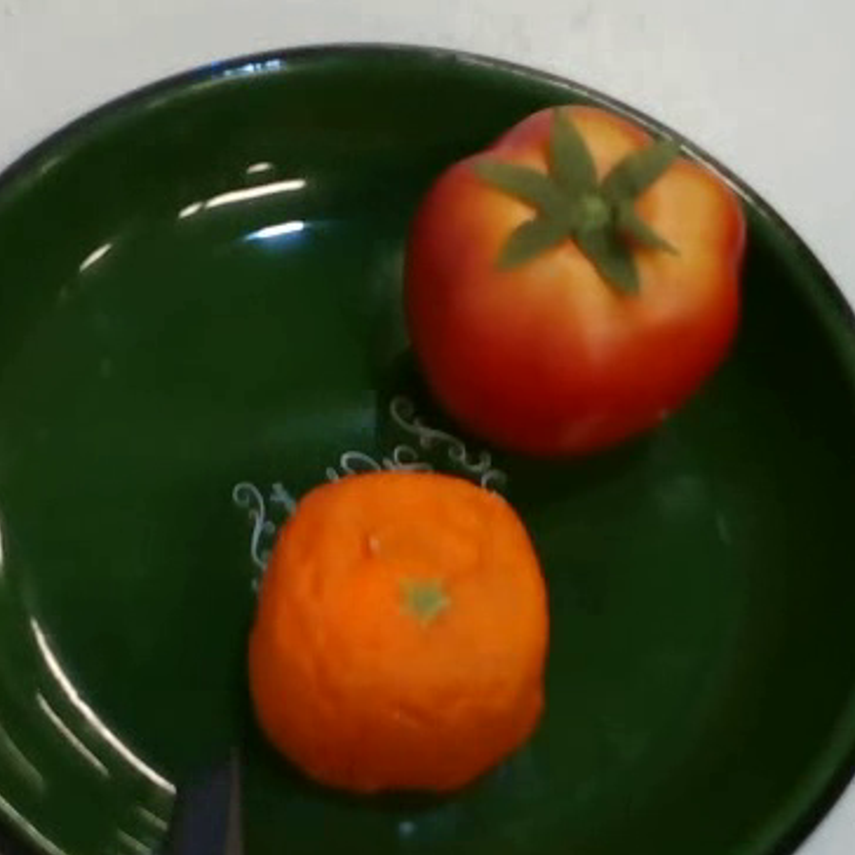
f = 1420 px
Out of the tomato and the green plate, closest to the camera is the tomato.
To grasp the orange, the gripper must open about 0.06 meters.
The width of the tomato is 0.07 meters.
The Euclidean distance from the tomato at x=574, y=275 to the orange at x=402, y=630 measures 0.08 meters.
